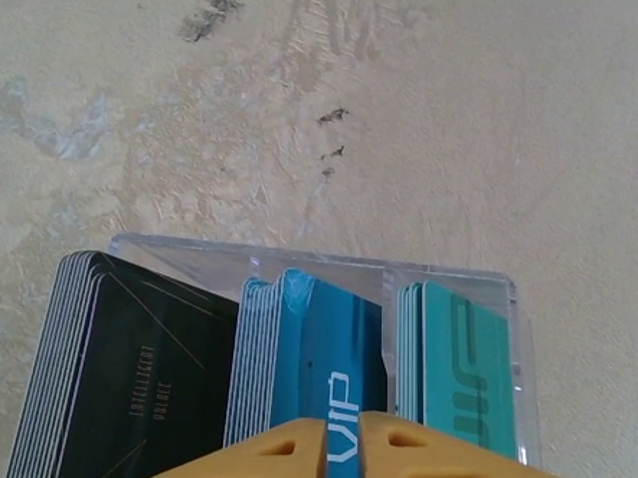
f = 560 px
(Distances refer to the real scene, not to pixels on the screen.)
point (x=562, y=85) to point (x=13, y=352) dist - 226 millimetres
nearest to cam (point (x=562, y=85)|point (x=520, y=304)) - Point (x=520, y=304)
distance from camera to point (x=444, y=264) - 195 millimetres
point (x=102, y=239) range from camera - 204 millimetres
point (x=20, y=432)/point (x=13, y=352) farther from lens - Point (x=13, y=352)
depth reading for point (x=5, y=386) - 185 millimetres
